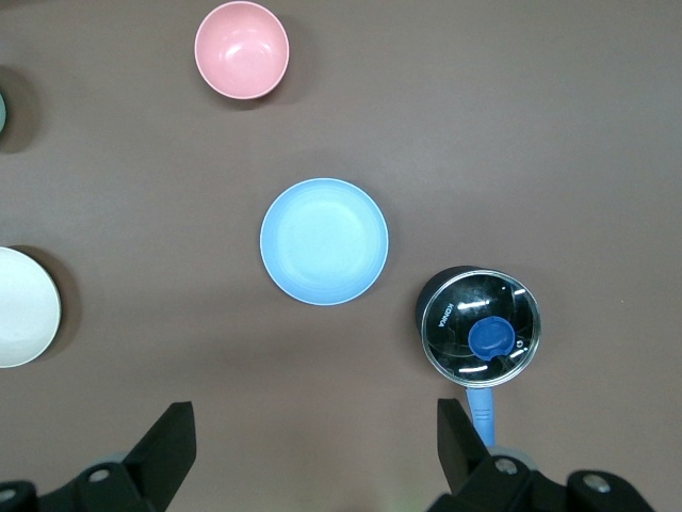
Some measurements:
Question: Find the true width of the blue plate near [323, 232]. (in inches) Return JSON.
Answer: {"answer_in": 7.8}

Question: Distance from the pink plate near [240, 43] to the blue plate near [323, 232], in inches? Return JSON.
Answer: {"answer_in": 12.3}

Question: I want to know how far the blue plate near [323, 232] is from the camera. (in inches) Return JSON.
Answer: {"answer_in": 25.8}

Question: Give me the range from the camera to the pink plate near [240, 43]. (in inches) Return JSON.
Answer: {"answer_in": 24.4}

